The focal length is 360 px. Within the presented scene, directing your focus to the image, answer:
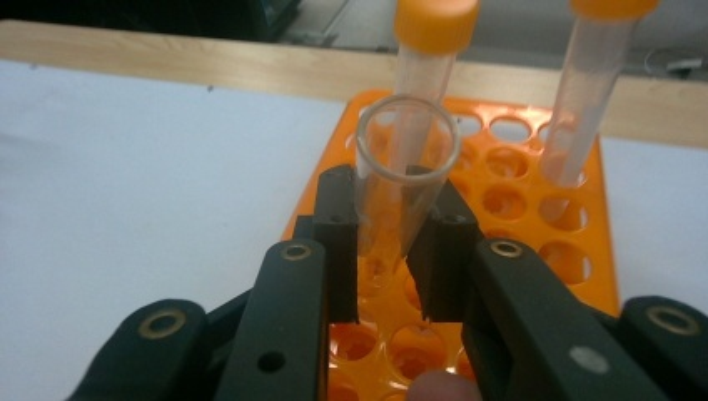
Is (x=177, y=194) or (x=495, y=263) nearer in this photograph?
(x=495, y=263)

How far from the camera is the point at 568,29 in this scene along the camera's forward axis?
59.48 inches

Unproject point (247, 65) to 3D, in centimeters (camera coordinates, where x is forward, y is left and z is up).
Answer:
(35.4, 10.3, 13.3)

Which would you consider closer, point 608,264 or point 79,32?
point 608,264

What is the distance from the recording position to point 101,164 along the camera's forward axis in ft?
0.844

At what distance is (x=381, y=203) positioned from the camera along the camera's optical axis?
0.076m

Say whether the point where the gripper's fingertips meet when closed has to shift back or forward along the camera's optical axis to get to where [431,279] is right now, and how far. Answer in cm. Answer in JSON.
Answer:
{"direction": "back", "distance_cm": 2.8}

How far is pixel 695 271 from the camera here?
0.178 meters

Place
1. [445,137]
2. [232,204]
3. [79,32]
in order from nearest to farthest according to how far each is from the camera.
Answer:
[445,137] → [232,204] → [79,32]

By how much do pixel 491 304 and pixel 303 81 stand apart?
302 mm

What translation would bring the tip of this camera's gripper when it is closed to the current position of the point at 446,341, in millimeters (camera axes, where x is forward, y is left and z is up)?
(8, -22, -38)

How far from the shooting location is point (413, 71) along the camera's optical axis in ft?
0.339

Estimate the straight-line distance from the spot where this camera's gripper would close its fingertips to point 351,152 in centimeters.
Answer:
7.4

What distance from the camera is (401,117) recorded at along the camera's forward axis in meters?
0.074

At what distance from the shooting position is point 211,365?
6.2 cm

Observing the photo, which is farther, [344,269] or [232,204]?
[232,204]

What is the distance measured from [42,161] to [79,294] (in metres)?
0.131

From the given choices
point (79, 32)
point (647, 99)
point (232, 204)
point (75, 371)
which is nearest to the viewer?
point (75, 371)

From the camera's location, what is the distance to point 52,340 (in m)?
0.182

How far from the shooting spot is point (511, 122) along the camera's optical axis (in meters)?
0.185

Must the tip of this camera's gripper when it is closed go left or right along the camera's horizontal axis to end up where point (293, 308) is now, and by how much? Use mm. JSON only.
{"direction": "left", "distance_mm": 19}

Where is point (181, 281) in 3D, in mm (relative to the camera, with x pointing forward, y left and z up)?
(196, 93, -43)

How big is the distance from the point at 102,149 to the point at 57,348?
147 millimetres

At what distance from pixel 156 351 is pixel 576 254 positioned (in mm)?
139

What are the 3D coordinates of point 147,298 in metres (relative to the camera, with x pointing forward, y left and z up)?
(0.192, 0.109, -0.051)

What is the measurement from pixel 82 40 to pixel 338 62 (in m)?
0.312

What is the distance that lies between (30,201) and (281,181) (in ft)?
0.558
